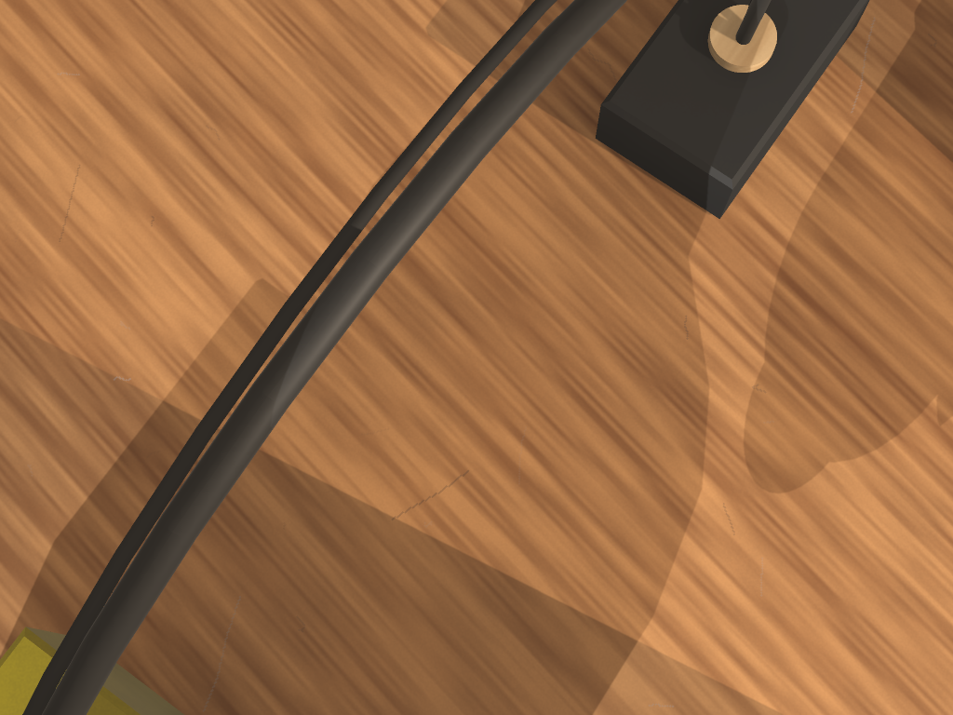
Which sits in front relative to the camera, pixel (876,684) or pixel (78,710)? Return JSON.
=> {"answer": "pixel (78,710)"}
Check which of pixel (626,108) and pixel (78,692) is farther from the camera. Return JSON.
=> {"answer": "pixel (626,108)"}
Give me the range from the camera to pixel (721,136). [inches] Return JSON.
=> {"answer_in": 19.0}
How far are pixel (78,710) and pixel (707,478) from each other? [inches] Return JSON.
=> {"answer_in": 12.6}
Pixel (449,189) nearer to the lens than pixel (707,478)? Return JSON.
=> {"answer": true}
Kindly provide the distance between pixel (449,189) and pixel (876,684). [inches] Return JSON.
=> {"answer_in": 13.3}
